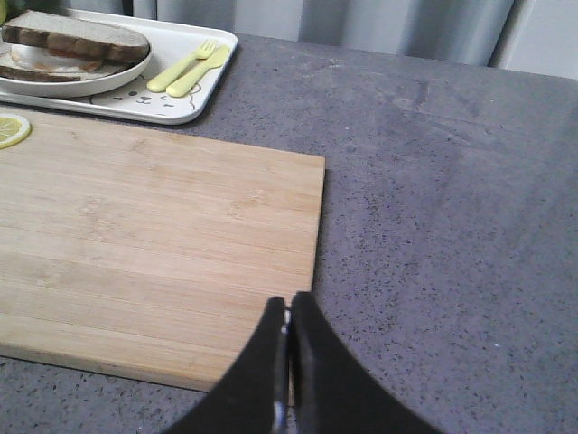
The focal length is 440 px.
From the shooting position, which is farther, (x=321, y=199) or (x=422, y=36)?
(x=422, y=36)

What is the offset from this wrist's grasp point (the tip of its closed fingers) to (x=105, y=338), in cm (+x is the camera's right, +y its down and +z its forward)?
(-11.0, 4.6, 14.8)

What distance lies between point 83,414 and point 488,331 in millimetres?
262

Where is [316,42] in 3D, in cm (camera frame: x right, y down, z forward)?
(4.9, -26.7, 72.5)

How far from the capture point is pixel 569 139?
0.542m

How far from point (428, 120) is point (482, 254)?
0.742 ft

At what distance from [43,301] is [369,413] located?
272 millimetres

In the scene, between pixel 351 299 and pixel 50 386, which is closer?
pixel 50 386

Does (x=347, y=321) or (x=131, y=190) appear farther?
(x=131, y=190)

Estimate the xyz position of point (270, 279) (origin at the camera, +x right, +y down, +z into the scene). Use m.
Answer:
(-0.011, 0.051, 0.309)

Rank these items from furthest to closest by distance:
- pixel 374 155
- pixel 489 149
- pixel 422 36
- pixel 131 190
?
pixel 422 36
pixel 489 149
pixel 374 155
pixel 131 190

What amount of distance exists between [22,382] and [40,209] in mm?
134

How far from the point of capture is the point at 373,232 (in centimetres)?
37.8

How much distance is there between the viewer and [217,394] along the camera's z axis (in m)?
0.072

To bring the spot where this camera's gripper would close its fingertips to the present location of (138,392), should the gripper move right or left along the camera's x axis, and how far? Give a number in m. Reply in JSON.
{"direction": "left", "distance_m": 0.088}

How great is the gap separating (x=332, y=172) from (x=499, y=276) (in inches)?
6.89

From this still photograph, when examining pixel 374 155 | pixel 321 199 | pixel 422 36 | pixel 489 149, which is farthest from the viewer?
pixel 422 36

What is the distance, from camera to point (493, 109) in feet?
1.913

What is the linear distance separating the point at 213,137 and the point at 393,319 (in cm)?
26.5

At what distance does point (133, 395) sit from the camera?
257 millimetres

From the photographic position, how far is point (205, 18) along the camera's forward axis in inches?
28.71

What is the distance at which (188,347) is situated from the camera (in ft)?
0.868

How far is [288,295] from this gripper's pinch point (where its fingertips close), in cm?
18.6

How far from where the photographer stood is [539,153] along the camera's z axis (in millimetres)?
510

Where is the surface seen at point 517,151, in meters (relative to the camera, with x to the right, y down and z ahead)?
(0.261, -0.062, 0.507)

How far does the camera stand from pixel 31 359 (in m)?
0.262

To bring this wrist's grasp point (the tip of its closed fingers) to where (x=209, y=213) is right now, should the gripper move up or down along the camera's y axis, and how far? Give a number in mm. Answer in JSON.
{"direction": "up", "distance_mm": 26}
